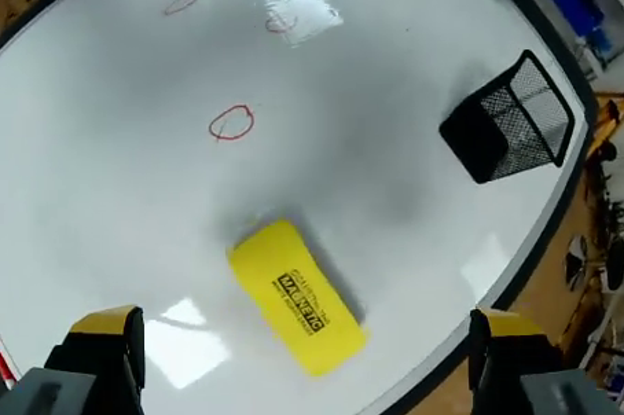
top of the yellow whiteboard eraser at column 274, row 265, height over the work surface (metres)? around 0.028 meters
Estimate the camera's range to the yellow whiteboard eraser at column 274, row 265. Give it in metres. around 0.177 meters
